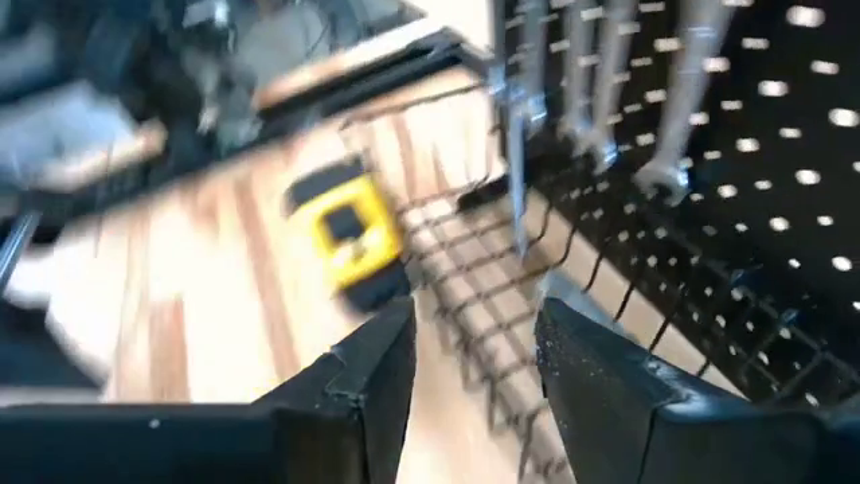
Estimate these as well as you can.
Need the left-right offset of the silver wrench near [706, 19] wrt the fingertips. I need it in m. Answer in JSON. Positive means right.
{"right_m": 0.095}
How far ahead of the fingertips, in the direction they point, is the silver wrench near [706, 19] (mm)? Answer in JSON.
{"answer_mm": 93}
